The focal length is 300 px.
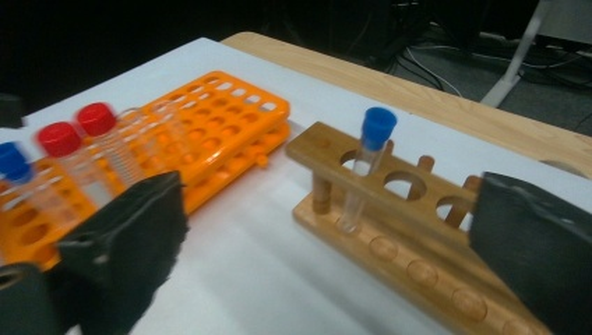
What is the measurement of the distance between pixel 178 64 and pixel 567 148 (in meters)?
0.519

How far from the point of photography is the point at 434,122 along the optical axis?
0.367m

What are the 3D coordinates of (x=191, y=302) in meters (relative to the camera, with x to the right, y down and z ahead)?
(-0.073, 0.096, 0.215)

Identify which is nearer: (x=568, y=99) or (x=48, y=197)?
(x=48, y=197)

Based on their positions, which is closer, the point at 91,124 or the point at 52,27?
the point at 91,124

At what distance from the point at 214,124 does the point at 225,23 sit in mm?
1246

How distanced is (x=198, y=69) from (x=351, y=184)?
14.81 inches

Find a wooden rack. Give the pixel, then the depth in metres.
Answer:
(411,222), 0.156 metres

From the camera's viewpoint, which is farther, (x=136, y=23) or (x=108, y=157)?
(x=136, y=23)

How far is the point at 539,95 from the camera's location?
4.528 feet

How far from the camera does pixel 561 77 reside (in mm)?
1454

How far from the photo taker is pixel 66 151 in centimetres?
16.6

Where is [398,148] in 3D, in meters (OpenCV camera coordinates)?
(0.105, -0.019, 0.310)

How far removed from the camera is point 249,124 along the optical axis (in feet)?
0.906

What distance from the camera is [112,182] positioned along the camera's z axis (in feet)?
0.773

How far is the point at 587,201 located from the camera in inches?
9.82

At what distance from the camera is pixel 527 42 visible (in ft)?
4.225

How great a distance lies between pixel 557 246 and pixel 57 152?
212 mm
